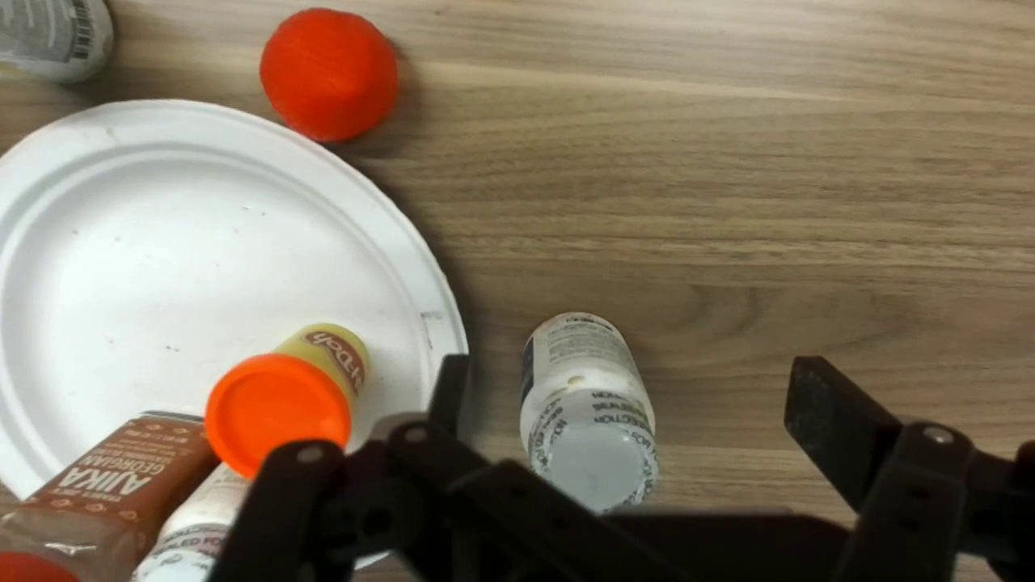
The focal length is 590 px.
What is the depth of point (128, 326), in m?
0.259
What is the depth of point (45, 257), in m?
0.244
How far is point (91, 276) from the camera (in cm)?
25.2
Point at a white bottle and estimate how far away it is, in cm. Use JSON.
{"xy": [585, 359], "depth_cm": 20.3}
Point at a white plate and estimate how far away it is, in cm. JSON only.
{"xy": [203, 242], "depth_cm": 24.8}
